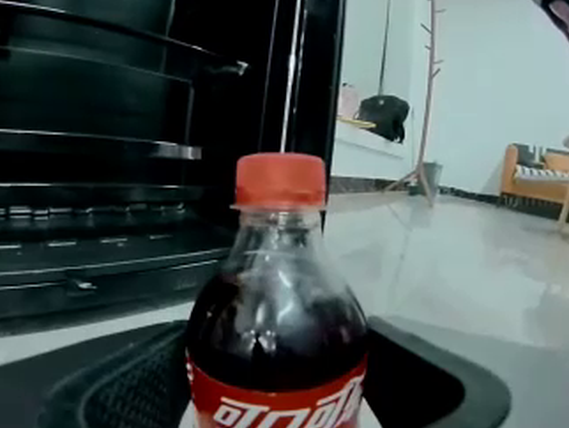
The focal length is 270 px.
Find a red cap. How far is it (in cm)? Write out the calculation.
Pixel: (283, 179)
Opposite edges: (235, 182), (324, 182)
Span in pixels = 324 - 235 = 89 px
Physical span ≈ 3.6 cm
Depth = focal length × physical span / span in pixels = 270 × 3.6 / 89 = 10.9 cm
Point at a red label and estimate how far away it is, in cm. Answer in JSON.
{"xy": [274, 420], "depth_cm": 8.2}
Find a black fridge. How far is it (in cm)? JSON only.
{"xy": [69, 62], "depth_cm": 27.7}
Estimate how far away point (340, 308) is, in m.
0.096
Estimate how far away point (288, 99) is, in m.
0.278
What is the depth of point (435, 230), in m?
0.828
